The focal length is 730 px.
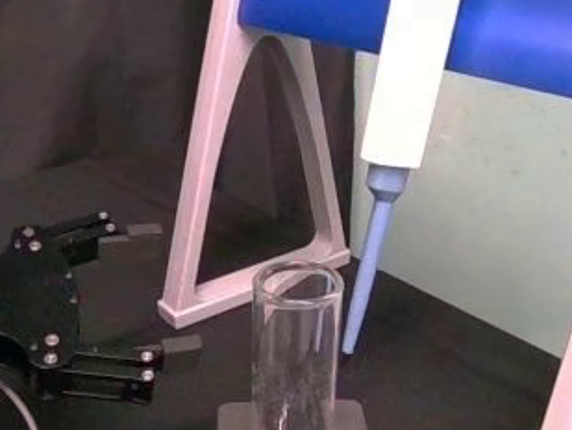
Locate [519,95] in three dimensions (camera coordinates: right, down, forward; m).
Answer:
(0.248, -0.128, 0.794)

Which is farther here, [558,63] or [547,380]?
[547,380]

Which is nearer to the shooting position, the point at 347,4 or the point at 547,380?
the point at 347,4

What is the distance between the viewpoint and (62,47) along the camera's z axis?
74.0cm

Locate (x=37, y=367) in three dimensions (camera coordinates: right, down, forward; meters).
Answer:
(-0.106, 0.065, 0.306)

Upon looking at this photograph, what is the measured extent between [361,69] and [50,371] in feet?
2.274

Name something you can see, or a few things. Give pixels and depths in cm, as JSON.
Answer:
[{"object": "tube", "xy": [295, 373], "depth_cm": 14.2}]

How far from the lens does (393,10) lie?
12.55 inches

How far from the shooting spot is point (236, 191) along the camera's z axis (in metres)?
0.956

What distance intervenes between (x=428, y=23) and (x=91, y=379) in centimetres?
21.4

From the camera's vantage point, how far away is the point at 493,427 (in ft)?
1.381

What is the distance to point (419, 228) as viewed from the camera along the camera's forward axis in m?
0.959

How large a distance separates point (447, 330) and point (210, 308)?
0.164m

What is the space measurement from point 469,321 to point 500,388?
75 mm

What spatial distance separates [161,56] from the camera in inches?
31.99

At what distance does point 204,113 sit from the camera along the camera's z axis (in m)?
0.469

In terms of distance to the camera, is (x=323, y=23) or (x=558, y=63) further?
(x=323, y=23)

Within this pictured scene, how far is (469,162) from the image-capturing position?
2.853 feet
